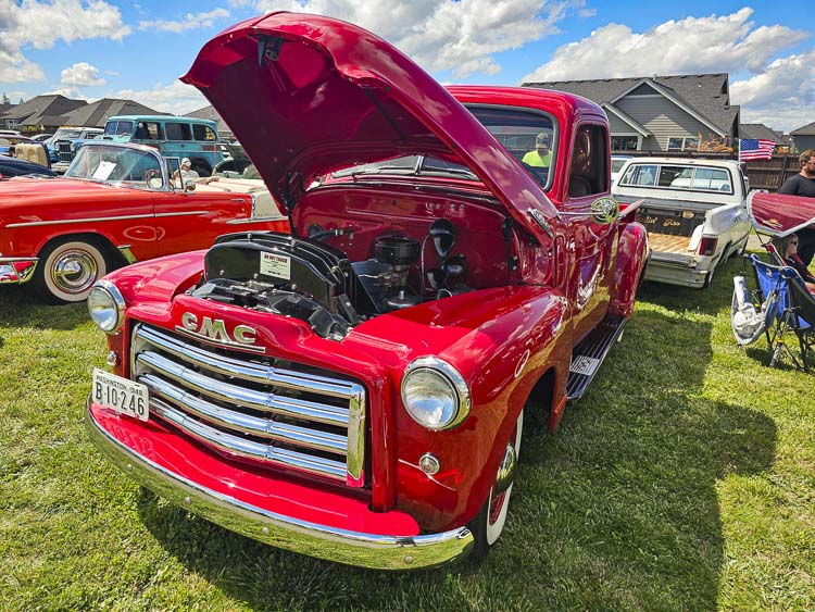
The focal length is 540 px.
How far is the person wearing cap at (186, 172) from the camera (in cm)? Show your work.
Opposite edges: (174, 185), (197, 172)
Actual size ~ 29.4 cm
Size in pixels = sqrt((197 - 174)**2 + (185 - 172)**2) = 26 px
Depth = focal length * actual size / size in pixels = 540 * 29.4 / 26 = 610.6 cm
